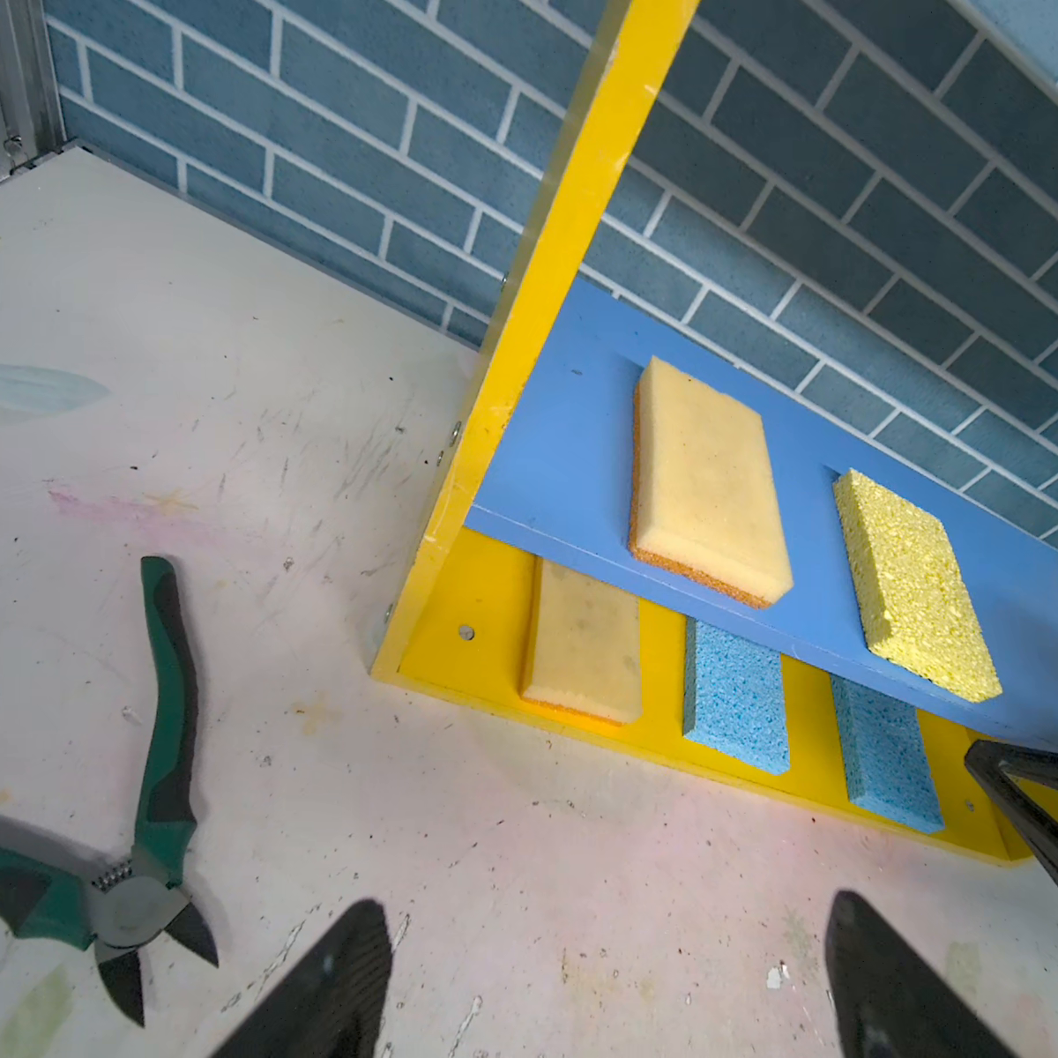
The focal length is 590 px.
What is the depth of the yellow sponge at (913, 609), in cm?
32.2
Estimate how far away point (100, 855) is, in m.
0.233
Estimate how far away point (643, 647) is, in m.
0.402
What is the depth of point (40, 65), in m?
0.413
